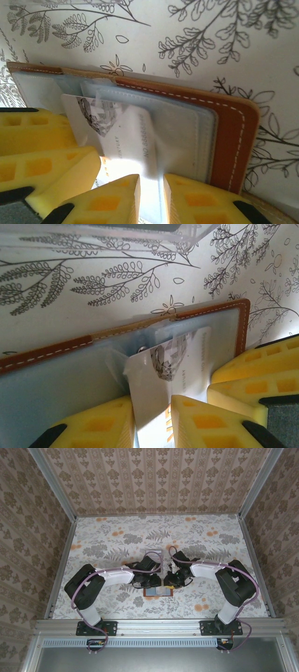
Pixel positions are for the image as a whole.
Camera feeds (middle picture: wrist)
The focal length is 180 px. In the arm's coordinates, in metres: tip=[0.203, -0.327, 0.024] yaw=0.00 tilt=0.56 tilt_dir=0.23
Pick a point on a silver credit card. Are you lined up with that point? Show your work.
Silver credit card: at (157, 373)
Going straight down, the gripper lands at: (154, 403)
Offset right in the picture ≈ 0.001 m
Offset up in the picture ≈ 0.018 m
Picture right, in the arm's axes = (cos(yaw), sin(yaw)) = (cos(0.00), sin(0.00)) = (1.000, 0.000)
Picture up, in the arm's axes = (-sin(yaw), cos(yaw)) = (0.000, 1.000)
Move = offset right × picture right + offset up × picture up = 0.001 × (1.000, 0.000) + 0.018 × (0.000, 1.000) = (0.001, 0.018) m
Goal = tip + move = (0.203, -0.327) + (0.001, 0.018) = (0.204, -0.309) m
Length of the move = √(0.001² + 0.018²) = 0.018 m
Lined up (within 0.02 m)? 0.018 < 0.02, so yes
